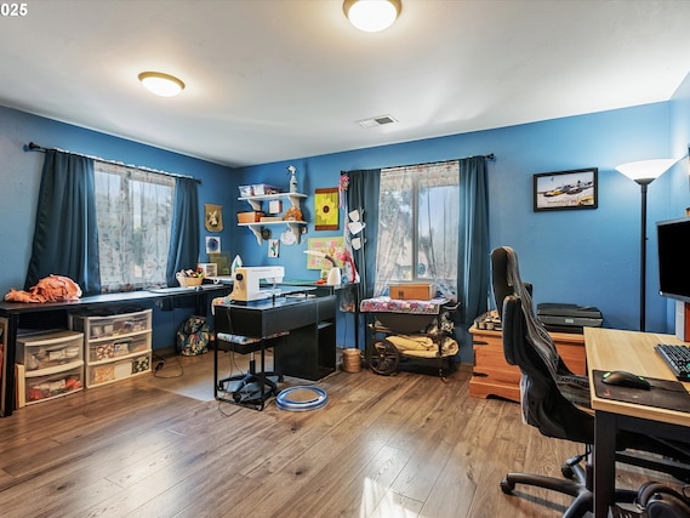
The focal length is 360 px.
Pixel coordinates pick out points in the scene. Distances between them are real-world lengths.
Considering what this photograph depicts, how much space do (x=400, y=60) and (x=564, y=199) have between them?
1.97m

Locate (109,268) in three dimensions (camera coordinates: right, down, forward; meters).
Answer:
(-2.43, 0.10, 3.79)

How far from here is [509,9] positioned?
174cm

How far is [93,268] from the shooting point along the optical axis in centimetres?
362

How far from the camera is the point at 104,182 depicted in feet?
12.3

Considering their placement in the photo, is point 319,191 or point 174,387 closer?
point 174,387

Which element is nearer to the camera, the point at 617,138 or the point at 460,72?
the point at 460,72

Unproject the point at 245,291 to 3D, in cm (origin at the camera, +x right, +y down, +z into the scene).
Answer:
(-80, 27, 293)

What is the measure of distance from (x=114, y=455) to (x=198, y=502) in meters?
0.77

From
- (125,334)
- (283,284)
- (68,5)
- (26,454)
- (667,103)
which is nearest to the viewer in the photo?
(68,5)

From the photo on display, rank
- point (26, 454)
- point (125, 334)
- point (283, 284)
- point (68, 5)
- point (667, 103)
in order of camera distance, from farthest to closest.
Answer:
point (283, 284), point (125, 334), point (667, 103), point (26, 454), point (68, 5)

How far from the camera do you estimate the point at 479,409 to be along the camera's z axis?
2668mm

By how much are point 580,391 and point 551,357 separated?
0.21 m

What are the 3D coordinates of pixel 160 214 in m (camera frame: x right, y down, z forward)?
(-2.14, -0.53, 4.25)

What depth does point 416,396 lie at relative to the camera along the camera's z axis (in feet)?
9.68

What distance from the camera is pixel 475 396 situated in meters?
2.89

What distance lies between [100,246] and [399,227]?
3102mm

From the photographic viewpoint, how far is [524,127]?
3.29 m

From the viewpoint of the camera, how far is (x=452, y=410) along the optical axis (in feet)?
8.71

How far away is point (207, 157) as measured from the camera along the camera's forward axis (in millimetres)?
4681

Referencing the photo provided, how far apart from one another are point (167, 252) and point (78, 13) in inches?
111

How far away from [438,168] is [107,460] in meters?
3.54

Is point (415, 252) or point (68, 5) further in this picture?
point (415, 252)
